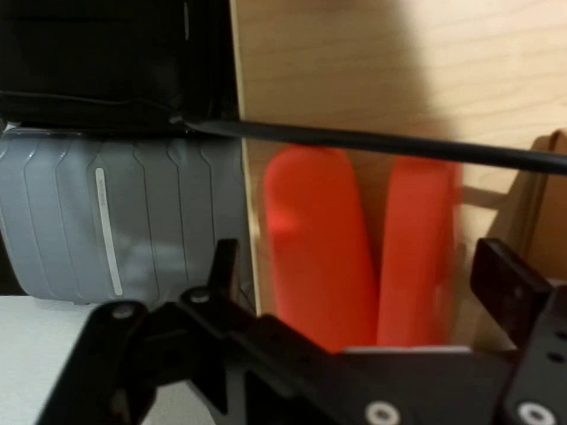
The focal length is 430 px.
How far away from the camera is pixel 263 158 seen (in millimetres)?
168

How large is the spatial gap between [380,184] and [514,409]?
0.11 m

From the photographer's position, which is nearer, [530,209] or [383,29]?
[383,29]

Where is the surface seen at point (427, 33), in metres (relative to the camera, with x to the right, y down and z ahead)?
(0.050, -0.063, 0.153)

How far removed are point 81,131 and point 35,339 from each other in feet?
1.42

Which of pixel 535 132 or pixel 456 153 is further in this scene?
pixel 535 132

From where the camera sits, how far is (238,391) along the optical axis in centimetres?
9.7

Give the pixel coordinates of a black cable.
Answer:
[398,144]

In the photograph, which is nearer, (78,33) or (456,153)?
(456,153)

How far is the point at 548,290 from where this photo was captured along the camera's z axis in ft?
0.41

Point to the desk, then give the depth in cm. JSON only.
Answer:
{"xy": [334, 71], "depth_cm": 15.8}

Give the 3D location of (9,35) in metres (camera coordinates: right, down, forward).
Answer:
(-0.444, -0.286, 0.695)

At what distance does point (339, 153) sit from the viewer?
0.518ft

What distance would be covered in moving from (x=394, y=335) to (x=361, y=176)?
0.203ft

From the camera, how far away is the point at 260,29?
0.15 m

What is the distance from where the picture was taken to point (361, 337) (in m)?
0.17

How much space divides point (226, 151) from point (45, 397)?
1.722 ft

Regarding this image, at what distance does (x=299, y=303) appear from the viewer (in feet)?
0.56

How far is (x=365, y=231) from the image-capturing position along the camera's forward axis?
17.4 centimetres
